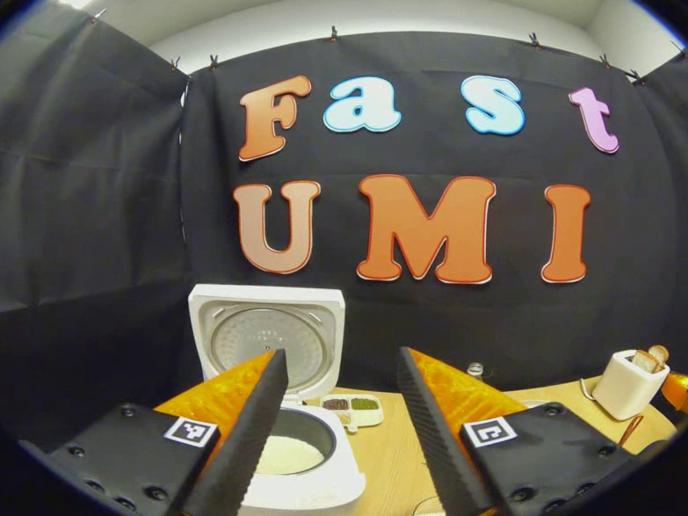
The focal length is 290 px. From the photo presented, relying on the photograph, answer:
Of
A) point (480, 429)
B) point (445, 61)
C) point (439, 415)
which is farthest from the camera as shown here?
point (445, 61)

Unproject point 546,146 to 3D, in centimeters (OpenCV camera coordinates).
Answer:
(55.6, -33.2, 55.8)

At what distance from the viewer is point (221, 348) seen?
1.420ft

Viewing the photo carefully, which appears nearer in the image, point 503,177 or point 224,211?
point 503,177

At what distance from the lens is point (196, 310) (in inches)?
15.72

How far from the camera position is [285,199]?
865 millimetres

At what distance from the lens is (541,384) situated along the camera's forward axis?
2.044 feet

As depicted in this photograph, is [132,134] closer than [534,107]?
No

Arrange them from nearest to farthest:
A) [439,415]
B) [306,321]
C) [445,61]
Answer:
[439,415]
[306,321]
[445,61]

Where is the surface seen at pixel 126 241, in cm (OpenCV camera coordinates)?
(-68.5, -4.7, 68.9)

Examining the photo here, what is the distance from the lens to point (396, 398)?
72.6 cm

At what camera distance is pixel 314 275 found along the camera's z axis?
851 mm

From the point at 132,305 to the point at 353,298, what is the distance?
707 millimetres

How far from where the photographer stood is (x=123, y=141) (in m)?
0.656

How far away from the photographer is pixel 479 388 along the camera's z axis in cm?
10.2

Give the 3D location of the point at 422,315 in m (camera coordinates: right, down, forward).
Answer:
(0.217, 0.182, 0.746)

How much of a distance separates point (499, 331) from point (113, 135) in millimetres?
1373

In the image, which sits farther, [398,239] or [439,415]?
[398,239]

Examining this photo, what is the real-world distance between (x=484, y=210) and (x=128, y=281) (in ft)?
3.494

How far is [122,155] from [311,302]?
2.835 feet

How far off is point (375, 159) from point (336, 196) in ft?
0.548

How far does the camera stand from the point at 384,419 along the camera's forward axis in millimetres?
616

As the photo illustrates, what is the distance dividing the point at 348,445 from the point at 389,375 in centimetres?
46.7
